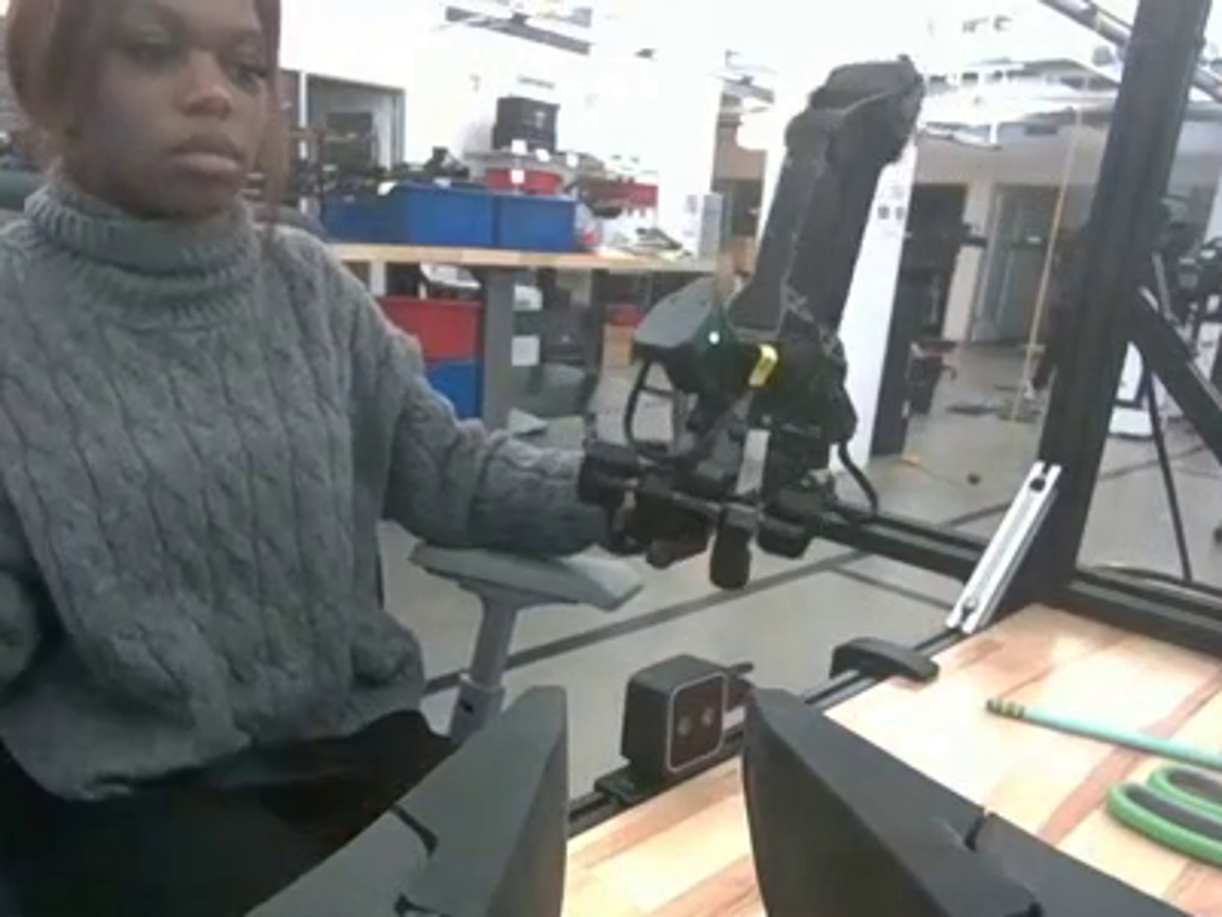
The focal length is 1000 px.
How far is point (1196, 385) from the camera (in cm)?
66.7
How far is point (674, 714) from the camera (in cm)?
46.0
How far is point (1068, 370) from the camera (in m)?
0.72
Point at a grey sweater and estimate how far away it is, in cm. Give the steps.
Pixel: (156, 421)
Endpoints: (127, 783), (241, 219)
Span in pixels = √((241 − 127)² + (783 − 219)²) = 575 px
Actual span ≈ 35.4 cm
Depth = focal length × actual span ÷ span in pixels = 1000 × 35.4 ÷ 575 = 61.6 cm
